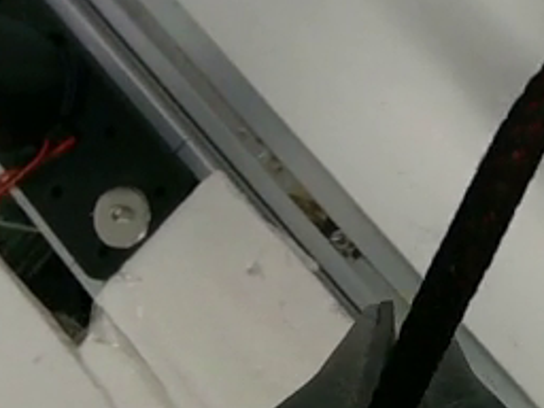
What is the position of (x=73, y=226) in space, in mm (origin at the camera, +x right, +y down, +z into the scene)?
(-92, 11, 424)

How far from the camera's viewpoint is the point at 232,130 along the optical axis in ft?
1.312

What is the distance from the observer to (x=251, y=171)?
39.5 cm

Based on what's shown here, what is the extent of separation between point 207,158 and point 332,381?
30.1 cm

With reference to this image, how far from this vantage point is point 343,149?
374mm

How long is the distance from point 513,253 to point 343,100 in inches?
4.01

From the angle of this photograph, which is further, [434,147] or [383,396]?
[434,147]

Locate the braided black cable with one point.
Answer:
(538, 120)

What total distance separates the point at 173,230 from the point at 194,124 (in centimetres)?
5.1

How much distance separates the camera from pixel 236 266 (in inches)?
15.24

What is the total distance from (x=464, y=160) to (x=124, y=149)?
16.3 centimetres

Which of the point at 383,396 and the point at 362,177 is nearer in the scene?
the point at 383,396

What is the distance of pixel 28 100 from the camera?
402 millimetres

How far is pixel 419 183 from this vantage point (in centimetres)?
35.7

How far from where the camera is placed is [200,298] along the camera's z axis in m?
0.395

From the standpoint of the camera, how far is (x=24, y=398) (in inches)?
17.36

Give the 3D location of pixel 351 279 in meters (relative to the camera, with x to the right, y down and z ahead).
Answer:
(0.035, 0.033, 0.368)
